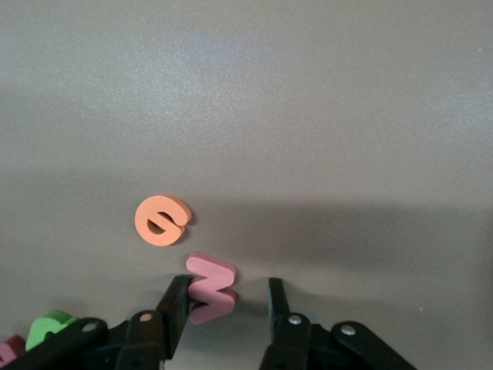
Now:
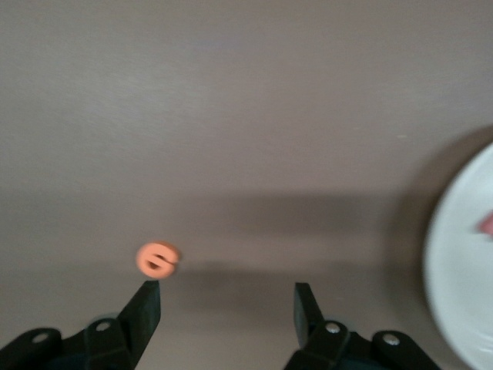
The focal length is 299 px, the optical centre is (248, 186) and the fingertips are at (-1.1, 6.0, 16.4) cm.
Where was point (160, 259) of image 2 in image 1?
[163, 218]
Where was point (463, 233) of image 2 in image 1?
out of view
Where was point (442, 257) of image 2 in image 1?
out of view
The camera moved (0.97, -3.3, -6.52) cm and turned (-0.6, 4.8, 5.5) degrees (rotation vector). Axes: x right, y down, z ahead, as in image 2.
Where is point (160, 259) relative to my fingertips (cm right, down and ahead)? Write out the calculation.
Match in image 1: (163, 218)
Lens distortion: small
Corrected for the turn = (163, 218) rotated by (0.6, -4.8, -5.5) degrees = (139, 225)
Parallax in y = 225 - 259 = -34 px
Pixels from centre = 225 - 186 = 39 px
Depth = (focal length * move down - pixels from centre * move ahead) / parallax = (299 * (-3.3) - 39 * (-6.52)) / (-34) = (-986.7 - (-254.28)) / (-34) = -732.42 / (-34) = 21.5 cm
Right of the camera = (x - centre x) * depth / focal length = (160 - 248) * 21.5 / 299 = -6.3 cm
Down from the camera = (y - centre y) * depth / focal length = (259 - 186) * 21.5 / 299 = 5.2 cm
Offset = (right, down, depth) - fingertips = (-6.3, 5.2, 21.5) - (-1.1, 6.0, 16.4) = (-5.2, -0.8, 5.1) cm
Between the fingers? no
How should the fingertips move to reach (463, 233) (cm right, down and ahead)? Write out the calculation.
Match in image 1: out of view, so can't triangulate
Depth ≈ 21.6 cm
Right of the camera ≈ 15.7 cm
Down from the camera ≈ 3.5 cm
Offset = (right, down, depth) - fingertips = (15.7, 3.5, 21.6) - (-1.1, 6.0, 16.4) = (16.8, -2.5, 5.2) cm
Between the fingers? no
